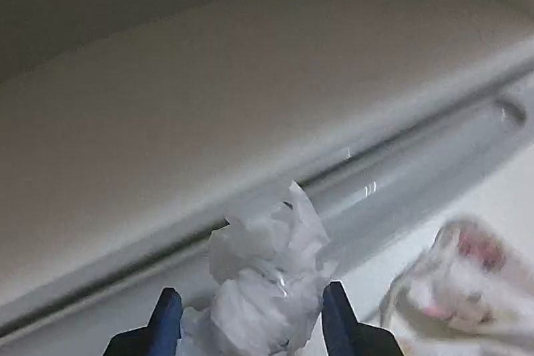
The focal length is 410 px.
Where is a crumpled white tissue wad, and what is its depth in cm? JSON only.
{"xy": [259, 302], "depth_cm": 10.6}
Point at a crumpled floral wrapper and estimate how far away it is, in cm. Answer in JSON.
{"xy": [480, 316], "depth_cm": 14.3}
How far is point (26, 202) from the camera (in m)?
0.174
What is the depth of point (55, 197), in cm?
17.5
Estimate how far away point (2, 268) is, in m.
0.153
